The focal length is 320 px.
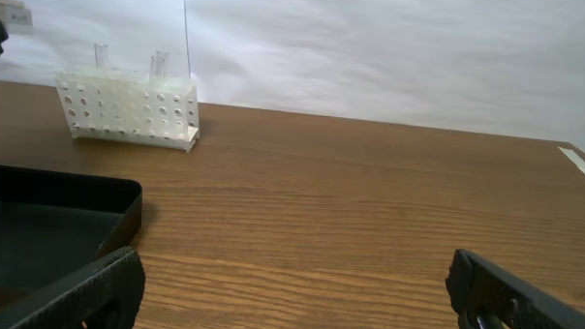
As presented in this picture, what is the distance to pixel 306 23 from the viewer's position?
1.815ft

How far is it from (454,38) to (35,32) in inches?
29.21

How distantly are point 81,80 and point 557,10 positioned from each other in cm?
75.2

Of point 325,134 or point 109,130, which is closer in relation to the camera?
point 109,130

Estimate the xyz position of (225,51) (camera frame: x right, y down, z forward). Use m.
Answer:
(-0.122, -0.205, 0.581)

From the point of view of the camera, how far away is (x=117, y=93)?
1.440ft

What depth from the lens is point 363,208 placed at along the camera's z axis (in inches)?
15.93

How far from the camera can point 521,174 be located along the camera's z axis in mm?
527

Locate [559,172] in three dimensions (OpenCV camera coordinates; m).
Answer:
(0.465, 0.014, 0.544)

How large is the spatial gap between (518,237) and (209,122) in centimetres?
49.4

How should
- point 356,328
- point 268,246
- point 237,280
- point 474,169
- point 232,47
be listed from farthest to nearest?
1. point 232,47
2. point 474,169
3. point 268,246
4. point 237,280
5. point 356,328

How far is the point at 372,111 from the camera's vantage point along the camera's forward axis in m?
0.64

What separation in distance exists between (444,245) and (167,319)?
0.981 ft

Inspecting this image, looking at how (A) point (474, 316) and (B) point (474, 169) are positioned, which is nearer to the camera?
(A) point (474, 316)

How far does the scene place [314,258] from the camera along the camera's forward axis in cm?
32.5

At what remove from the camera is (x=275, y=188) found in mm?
424

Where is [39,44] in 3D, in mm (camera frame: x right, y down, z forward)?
(-458, -217, 577)

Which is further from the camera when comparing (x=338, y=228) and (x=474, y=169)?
(x=474, y=169)

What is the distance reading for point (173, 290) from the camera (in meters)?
0.28

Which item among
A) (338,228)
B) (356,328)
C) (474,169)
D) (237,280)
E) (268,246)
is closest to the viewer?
(356,328)

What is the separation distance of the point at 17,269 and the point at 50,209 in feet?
0.26

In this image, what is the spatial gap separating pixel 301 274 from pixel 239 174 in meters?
0.18

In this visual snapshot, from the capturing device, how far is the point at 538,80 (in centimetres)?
59.4
